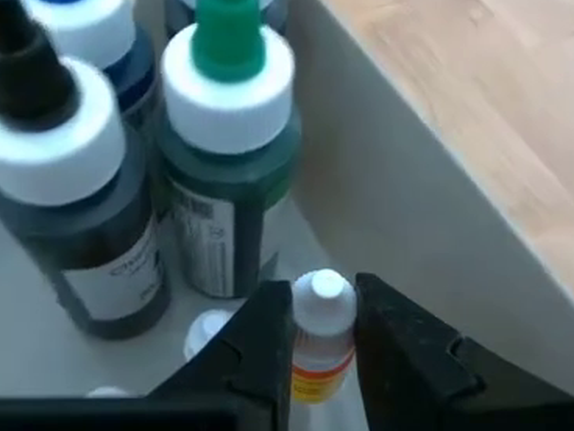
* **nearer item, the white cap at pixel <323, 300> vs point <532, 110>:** The white cap at pixel <323, 300>
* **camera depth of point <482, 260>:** 12.5 cm
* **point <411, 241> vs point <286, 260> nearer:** Point <411, 241>
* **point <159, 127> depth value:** 11.3 cm
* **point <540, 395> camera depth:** 6.0 cm
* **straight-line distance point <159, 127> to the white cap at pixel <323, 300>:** 5.3 cm
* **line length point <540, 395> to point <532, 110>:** 21.9 cm
